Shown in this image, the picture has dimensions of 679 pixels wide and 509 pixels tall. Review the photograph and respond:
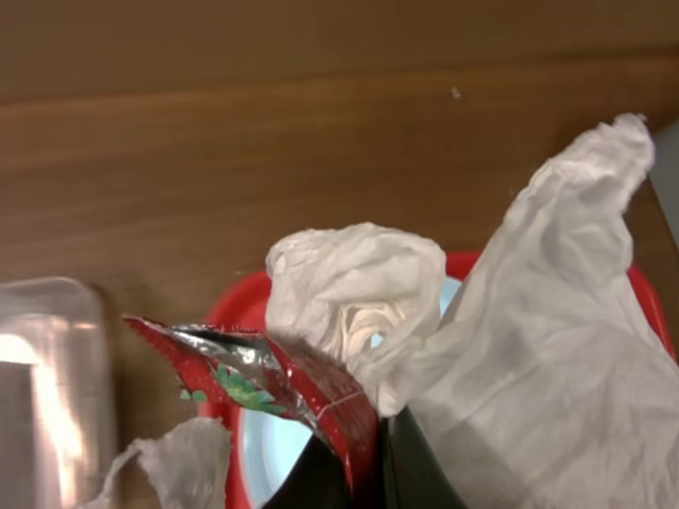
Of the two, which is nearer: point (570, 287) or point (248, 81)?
point (570, 287)

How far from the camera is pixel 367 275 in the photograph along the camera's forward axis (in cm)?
8.8

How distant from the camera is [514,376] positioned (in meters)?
0.106

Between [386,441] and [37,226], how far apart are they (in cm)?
31.2

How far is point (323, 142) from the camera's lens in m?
0.335

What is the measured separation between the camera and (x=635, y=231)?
0.324 metres

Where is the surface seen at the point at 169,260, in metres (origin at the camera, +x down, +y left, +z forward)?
(0.004, 0.109, 0.304)

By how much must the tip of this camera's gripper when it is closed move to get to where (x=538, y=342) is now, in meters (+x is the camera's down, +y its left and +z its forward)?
(-0.012, -0.043, 0.016)

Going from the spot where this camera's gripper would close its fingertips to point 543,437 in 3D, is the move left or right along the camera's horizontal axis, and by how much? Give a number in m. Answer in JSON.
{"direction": "right", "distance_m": 0.041}

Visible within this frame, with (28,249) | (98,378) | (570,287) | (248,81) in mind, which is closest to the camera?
(570,287)

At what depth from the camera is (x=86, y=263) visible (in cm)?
30.1

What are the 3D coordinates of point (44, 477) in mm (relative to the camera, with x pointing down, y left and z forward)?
(111, 146, 237)

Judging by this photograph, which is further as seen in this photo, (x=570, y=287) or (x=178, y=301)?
(x=178, y=301)

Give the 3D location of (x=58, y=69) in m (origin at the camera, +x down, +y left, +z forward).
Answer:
(-0.120, 0.182, 0.311)

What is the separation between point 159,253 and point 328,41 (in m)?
0.185

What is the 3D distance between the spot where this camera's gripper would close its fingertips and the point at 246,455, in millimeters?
197

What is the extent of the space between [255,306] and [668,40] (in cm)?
40.5

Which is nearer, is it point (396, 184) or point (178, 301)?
point (178, 301)

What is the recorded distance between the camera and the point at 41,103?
332 millimetres

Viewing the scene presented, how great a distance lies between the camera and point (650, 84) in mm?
364

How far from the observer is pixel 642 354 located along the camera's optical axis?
0.375 ft

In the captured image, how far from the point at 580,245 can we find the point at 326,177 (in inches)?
8.94

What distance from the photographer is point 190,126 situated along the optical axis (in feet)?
1.095

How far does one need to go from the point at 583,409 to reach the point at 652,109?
357mm

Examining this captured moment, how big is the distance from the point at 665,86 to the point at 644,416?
37.3cm

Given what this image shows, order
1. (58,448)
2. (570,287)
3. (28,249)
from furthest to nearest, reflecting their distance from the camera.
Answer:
(28,249)
(58,448)
(570,287)

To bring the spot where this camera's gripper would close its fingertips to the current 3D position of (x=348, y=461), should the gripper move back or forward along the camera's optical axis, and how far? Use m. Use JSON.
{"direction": "back", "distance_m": 0.028}
